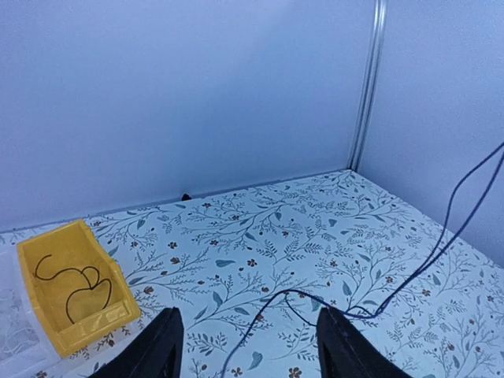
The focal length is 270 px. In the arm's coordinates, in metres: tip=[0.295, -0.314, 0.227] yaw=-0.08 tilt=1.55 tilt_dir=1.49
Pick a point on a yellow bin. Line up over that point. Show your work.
Yellow bin: pixel (81, 297)
Where the gripper would land: below the picture
Offset right in the picture ~ -0.226 m
Offset up in the picture ~ 0.146 m
Picture right, in the arm's axes = (cos(yaw), sin(yaw)) = (cos(-0.08), sin(-0.08)) = (0.997, -0.080)
Picture up, in the arm's axes = (-sin(yaw), cos(yaw)) = (0.080, 0.997)
Move = offset right * picture right + offset up * picture up = -0.226 * (0.997, -0.080) + 0.146 * (0.080, 0.997) = (-0.214, 0.164) m
New position = tip + move = (0.295, -0.314) + (-0.214, 0.164) = (0.081, -0.150) m
Length of the move = sqrt((-0.214)**2 + 0.164**2) = 0.270 m
Lined up to begin with (within 0.02 m)? 0.270 >= 0.02, so no
